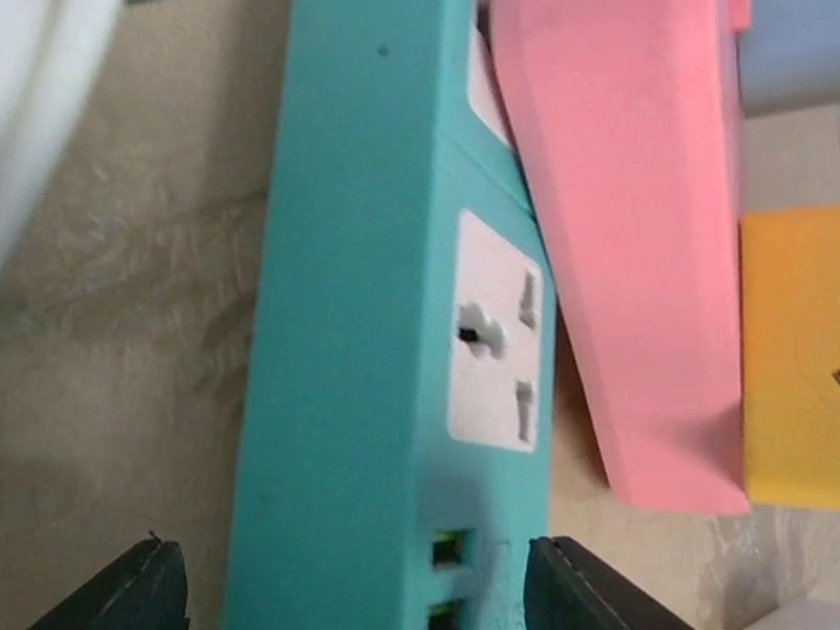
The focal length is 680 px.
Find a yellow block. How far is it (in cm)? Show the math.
Position in the image: (818, 263)
Edges: (819, 208), (819, 507)
Size in the image = 507 - 208 = 299 px
Real size ≈ 5.7 cm
Depth = focal length * real size / size in the image = 680 * 5.7 / 299 = 13.0 cm
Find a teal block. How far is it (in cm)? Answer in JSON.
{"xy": [355, 471], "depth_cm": 8.9}
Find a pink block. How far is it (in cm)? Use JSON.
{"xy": [613, 18], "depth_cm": 9.6}
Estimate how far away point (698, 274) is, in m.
0.116
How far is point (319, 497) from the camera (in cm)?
9.1
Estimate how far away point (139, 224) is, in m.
0.113
